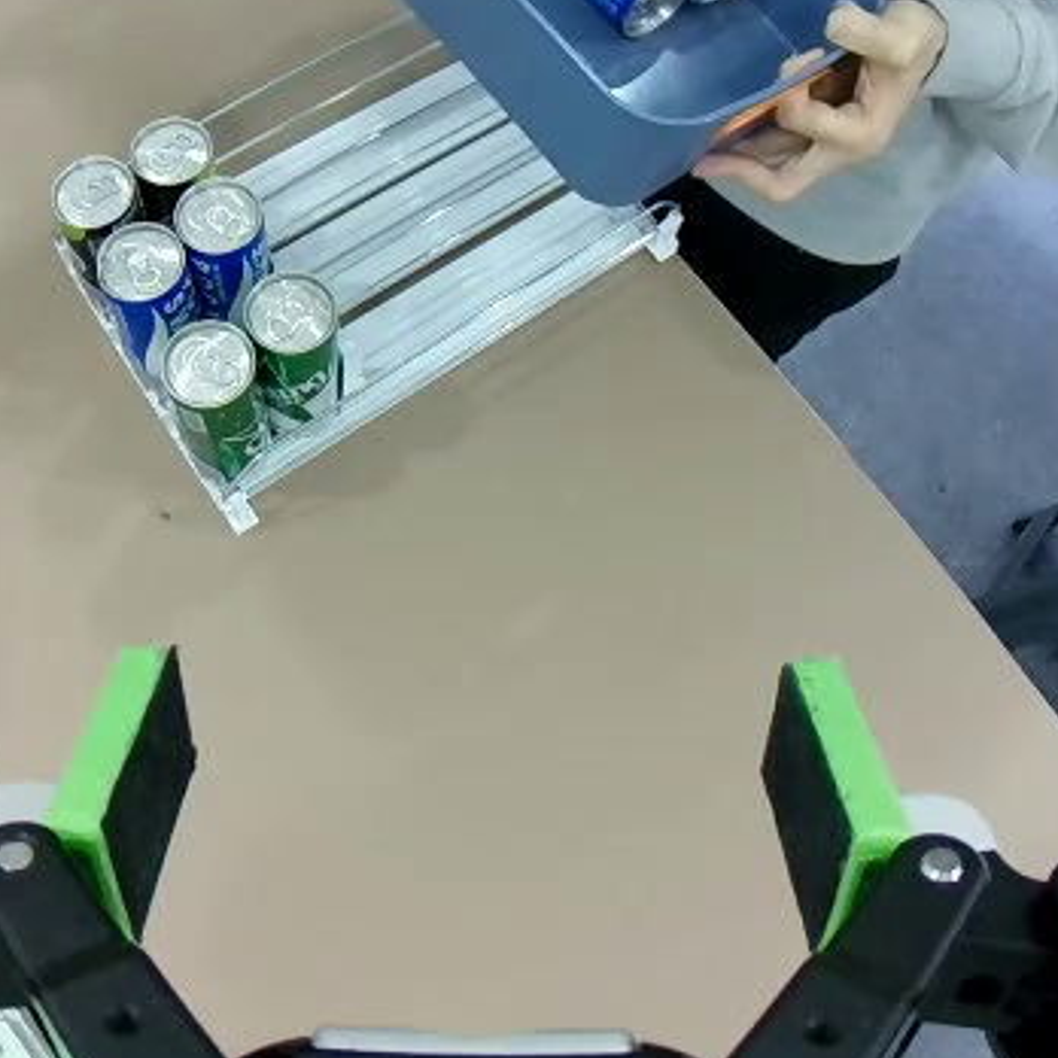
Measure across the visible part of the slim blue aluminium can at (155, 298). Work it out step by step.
Actual size ≈ 4.6 cm
Edge pixels: (117, 308), (194, 289)
Apparent size = sqrt((194 - 117)^2 + (308 - 289)^2) = 79 px
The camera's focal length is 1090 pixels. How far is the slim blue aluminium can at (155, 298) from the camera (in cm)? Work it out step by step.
Depth = focal length * actual size / apparent size = 1090 * 4.6 / 79 = 63.5 cm
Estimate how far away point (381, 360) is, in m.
0.74
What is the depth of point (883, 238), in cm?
83.6
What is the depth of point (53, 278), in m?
0.75
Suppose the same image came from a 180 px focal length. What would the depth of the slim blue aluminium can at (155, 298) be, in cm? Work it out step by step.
Depth = focal length * actual size / apparent size = 180 * 4.6 / 79 = 10.5 cm
